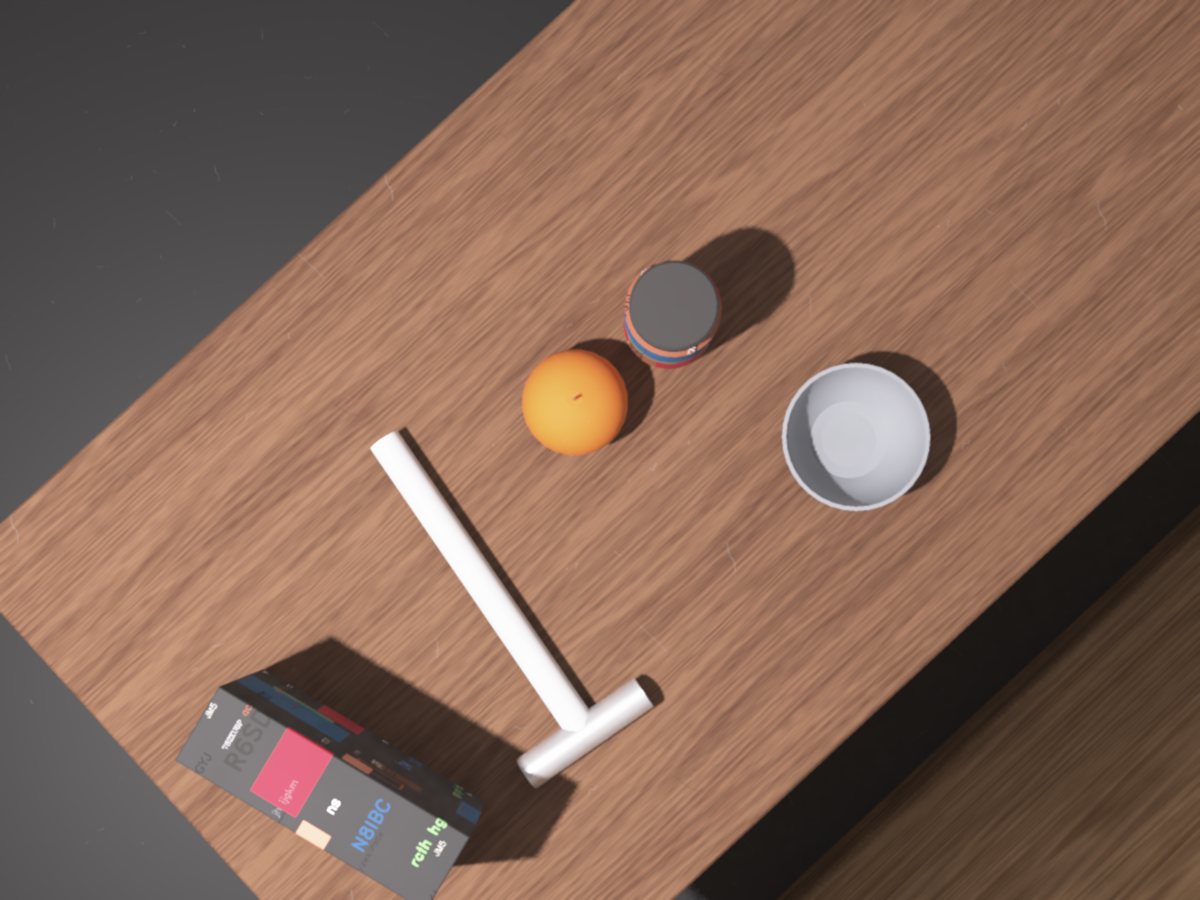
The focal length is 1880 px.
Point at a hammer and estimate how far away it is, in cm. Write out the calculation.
Location: (512, 627)
Opposite edges: (381, 439), (594, 747)
Span in pixels = √((594 - 381)² + (747 - 439)²) = 374 px
Actual span ≈ 28.7 cm
Depth = focal length · actual span / span in pixels = 1880 · 28.7 / 374 = 144.3 cm
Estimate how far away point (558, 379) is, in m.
1.399
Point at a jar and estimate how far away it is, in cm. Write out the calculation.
Location: (671, 314)
Opposite edges: (624, 314), (721, 314)
Span in pixels = 721 - 624 = 97 px
Actual span ≈ 6.9 cm
Depth = focal length · actual span / span in pixels = 1880 · 6.9 / 97 = 133.7 cm
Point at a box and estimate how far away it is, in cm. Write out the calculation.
Location: (333, 783)
Opposite edges: (206, 707), (457, 857)
Span in pixels = √((457 - 206)² + (857 - 707)²) = 292 px
Actual span ≈ 20.1 cm
Depth = focal length · actual span / span in pixels = 1880 · 20.1 / 292 = 129.4 cm
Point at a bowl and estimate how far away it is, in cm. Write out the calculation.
Location: (856, 437)
Opposite edges: (804, 385), (907, 488)
Span in pixels = √((907 - 804)² + (488 - 385)²) = 146 px
Actual span ≈ 11.2 cm
Depth = focal length · actual span / span in pixels = 1880 · 11.2 / 146 = 144.2 cm
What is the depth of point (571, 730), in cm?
143.5
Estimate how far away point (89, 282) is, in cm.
231.7
